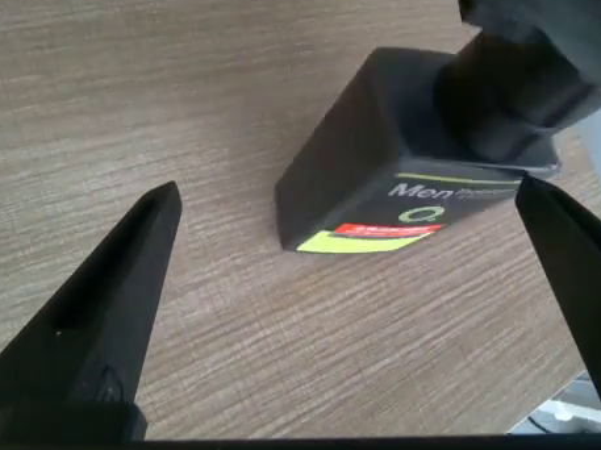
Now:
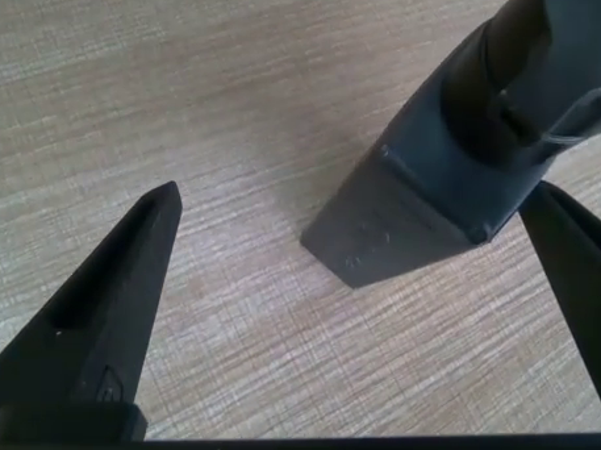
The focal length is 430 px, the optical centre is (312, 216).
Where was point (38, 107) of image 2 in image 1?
[21, 64]
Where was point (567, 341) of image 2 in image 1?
[501, 333]
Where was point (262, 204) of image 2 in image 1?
[244, 188]
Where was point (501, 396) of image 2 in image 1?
[443, 378]
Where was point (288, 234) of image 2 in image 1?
[268, 219]
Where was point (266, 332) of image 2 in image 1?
[241, 310]
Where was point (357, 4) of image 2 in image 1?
[347, 3]
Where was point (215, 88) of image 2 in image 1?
[206, 68]
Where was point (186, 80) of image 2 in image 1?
[177, 56]
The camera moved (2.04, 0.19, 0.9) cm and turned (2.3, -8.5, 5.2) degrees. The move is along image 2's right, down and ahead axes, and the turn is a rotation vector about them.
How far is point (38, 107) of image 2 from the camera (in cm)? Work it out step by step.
Match in image 1: (21, 64)
Lens distortion: small
Corrected for the turn = (21, 64) rotated by (-2.3, 8.5, -5.2) degrees = (98, 116)
Disparity in x = 98 - 38 = 60 px
Pixels from centre = 98 - 312 = -214 px
Depth = (focal length × move right - pixels from centre × move ahead) / disparity = (430 × 2.04 - (-214) × 0.9) / 60 = (877.2 - (-192.6)) / 60 = 1069.8 / 60 = 17.8 cm
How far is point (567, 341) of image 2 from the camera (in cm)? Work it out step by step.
Match in image 1: (501, 333)
Lens distortion: small
Corrected for the turn = (501, 333) rotated by (-2.3, 8.5, -5.2) degrees = (598, 340)
Disparity in x = 598 - 567 = 31 px
Pixels from centre = 598 - 312 = 286 px
Depth = (focal length × move right - pixels from centre × move ahead) / disparity = (430 × 2.04 - 286 × 0.9) / 31 = (877.2 - 257.4) / 31 = 619.8 / 31 = 20.0 cm
